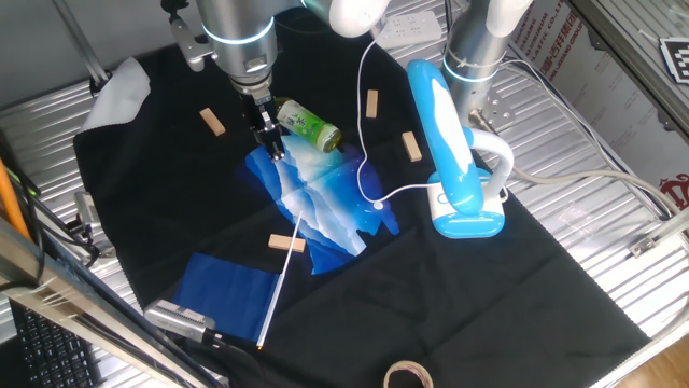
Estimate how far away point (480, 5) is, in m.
0.919
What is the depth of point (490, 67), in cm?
105.4
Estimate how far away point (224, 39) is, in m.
0.683
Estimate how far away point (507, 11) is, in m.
0.904
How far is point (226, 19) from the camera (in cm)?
64.8
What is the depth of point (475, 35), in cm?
98.0
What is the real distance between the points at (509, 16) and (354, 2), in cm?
43.9
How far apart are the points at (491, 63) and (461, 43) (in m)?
0.080
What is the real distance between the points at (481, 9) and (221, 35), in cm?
50.6
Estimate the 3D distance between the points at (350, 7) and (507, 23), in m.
0.455
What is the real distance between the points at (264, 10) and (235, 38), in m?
0.055
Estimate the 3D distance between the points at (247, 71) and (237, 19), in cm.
10.0
